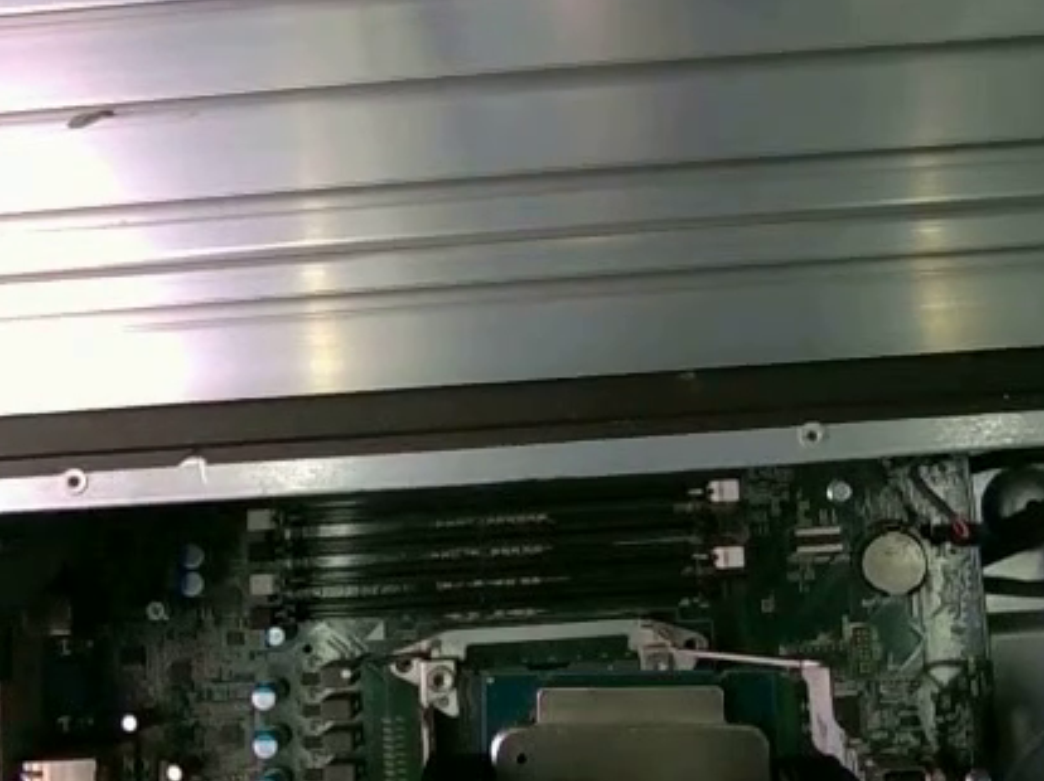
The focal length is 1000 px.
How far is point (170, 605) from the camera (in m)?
0.331
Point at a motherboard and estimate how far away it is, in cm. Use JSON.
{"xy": [258, 666], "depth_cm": 32.8}
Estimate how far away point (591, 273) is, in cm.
37.0
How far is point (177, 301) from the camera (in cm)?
37.5
